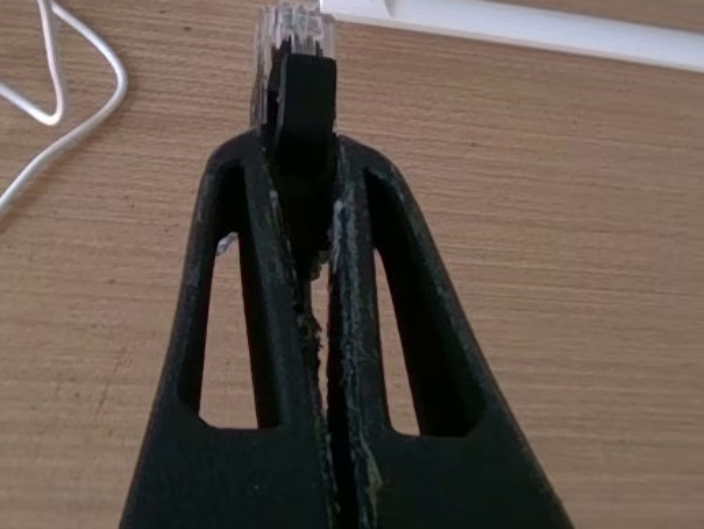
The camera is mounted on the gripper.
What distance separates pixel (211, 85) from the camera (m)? 0.314 m
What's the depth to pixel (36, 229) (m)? 0.278 m
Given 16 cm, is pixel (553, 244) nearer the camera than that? no
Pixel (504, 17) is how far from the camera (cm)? 34.6 cm
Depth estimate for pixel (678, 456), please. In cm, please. 31.9 cm
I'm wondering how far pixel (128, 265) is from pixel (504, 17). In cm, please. 17.3 cm
